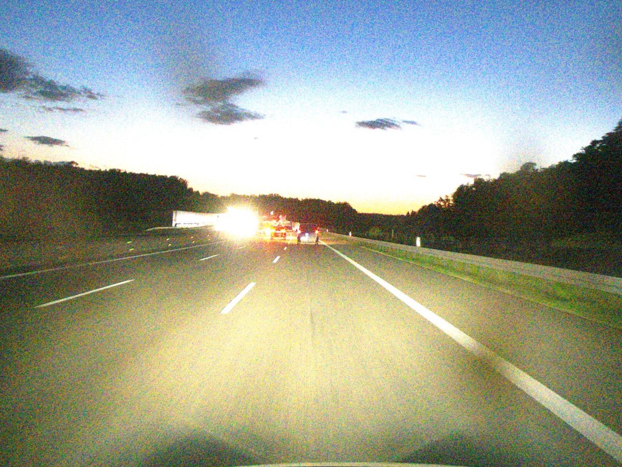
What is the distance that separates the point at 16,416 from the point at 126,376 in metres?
1.44

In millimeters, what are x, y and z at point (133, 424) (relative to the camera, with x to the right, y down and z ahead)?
(-1418, 1455, 5054)

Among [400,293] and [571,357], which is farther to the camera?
[400,293]

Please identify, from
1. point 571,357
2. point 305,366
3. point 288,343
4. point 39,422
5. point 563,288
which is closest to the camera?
point 39,422

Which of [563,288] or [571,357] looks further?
[563,288]

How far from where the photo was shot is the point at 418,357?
25.8ft

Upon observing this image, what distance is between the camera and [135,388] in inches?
241

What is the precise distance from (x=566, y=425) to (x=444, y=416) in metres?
1.00

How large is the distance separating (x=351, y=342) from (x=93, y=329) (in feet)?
12.8

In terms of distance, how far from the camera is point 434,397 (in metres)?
5.85

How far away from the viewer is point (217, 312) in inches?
456

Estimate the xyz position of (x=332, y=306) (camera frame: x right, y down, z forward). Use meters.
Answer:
(0.45, 1.43, 12.97)

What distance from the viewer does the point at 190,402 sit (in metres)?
5.66

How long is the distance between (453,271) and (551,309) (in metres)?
11.2

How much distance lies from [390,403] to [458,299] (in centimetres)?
942

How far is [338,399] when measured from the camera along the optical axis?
5831 millimetres

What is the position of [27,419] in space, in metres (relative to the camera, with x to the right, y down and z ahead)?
(-2.27, 1.42, 5.08)

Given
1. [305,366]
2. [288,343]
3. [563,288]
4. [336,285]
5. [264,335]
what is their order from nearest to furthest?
1. [305,366]
2. [288,343]
3. [264,335]
4. [563,288]
5. [336,285]

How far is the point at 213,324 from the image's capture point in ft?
33.4

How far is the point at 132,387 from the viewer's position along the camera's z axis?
6.09 metres

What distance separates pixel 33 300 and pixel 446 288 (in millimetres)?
10341

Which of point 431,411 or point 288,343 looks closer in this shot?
point 431,411

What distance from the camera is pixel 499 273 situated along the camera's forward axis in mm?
20237
